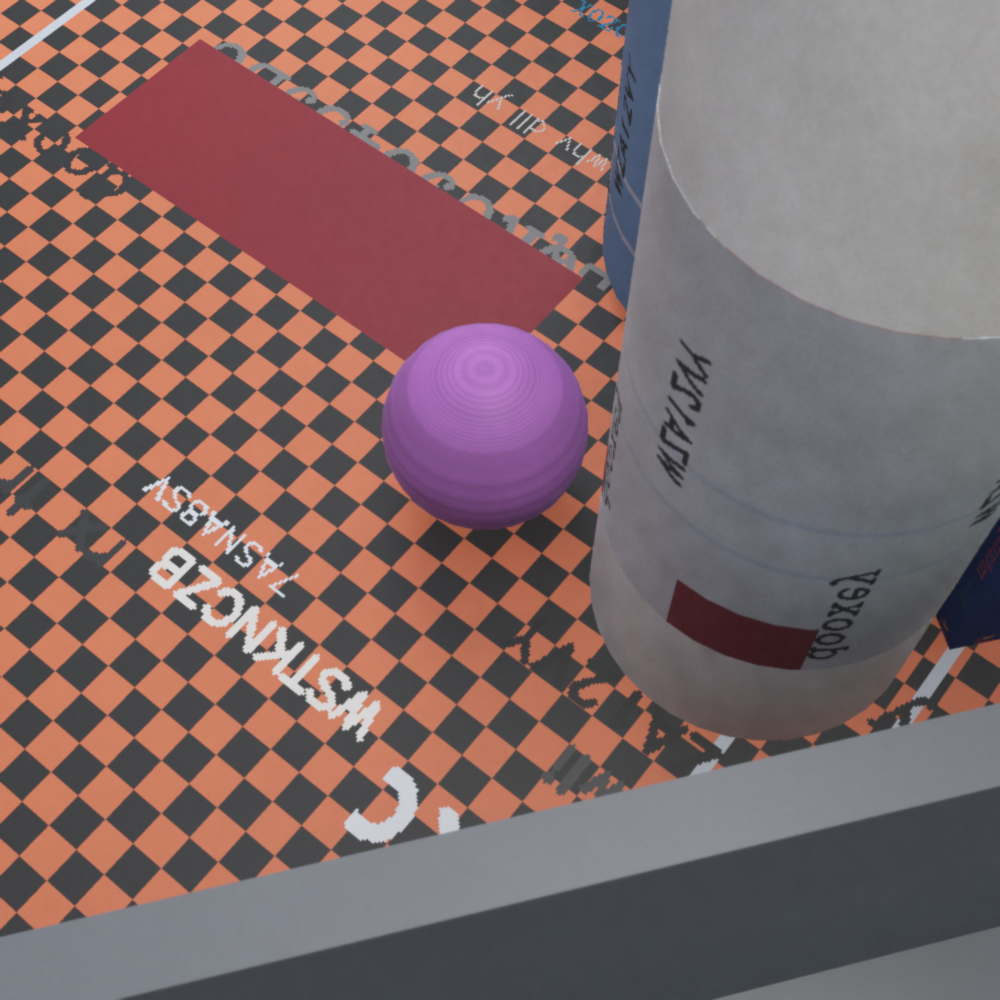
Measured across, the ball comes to 4.5 cm.
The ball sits 30.6 cm from the camera.
